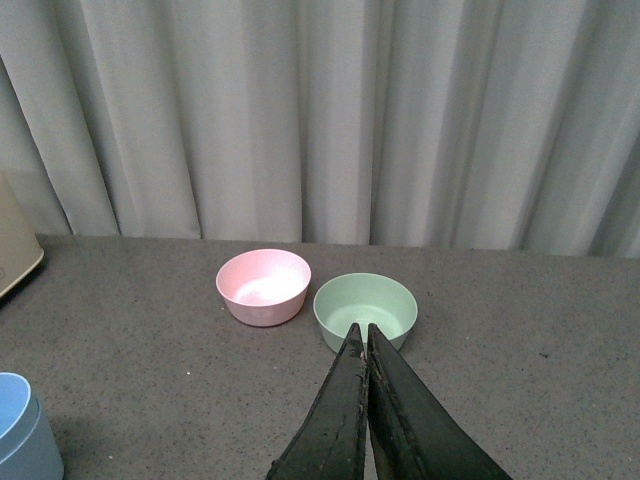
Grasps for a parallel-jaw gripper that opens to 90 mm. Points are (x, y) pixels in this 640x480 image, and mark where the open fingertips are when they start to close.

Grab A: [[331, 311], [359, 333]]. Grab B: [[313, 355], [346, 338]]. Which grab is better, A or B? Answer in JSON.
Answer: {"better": "B", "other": "misses"}

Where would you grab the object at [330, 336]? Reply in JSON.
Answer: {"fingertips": [[313, 332], [342, 356]]}

